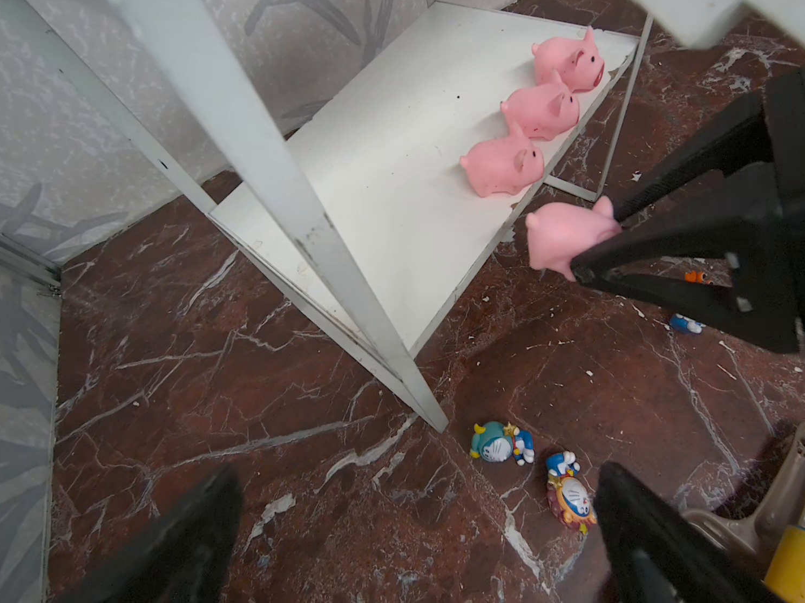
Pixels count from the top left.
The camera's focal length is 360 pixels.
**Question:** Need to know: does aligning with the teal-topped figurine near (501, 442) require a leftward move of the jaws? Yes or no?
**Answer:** no

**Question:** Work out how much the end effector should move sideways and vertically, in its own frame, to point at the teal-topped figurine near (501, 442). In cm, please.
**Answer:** right 6.8cm / down 15.0cm

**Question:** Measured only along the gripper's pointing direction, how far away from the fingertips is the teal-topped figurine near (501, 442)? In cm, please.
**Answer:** 14.0cm

